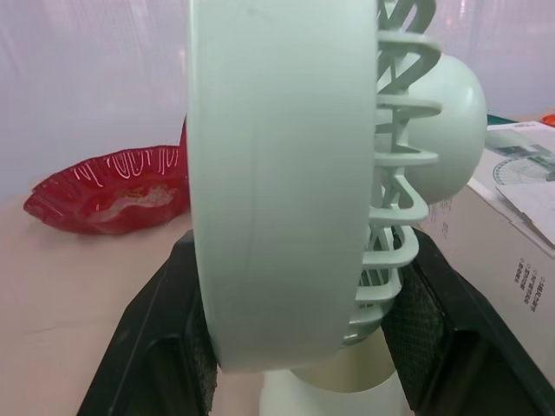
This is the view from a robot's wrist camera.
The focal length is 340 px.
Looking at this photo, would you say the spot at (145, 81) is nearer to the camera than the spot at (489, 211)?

No.

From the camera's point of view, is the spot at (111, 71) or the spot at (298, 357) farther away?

The spot at (111, 71).

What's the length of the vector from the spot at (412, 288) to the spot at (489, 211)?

Around 0.21 m.

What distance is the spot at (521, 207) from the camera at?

Around 0.21 m.

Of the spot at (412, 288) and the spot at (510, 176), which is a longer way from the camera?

The spot at (510, 176).

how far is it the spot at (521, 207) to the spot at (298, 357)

Around 0.21 m.

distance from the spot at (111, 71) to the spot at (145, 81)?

Around 0.06 m.

